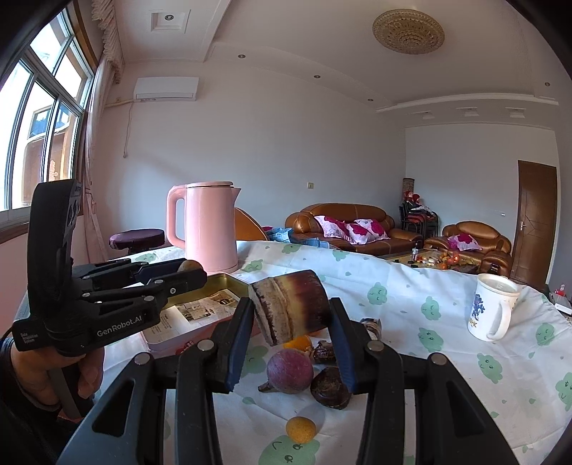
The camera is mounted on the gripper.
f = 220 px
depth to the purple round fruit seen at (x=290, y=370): 0.18 m.
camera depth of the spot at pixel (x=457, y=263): 1.60 m.
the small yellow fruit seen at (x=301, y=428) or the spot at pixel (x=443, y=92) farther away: The spot at pixel (x=443, y=92).
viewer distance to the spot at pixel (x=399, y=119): 3.56 m.
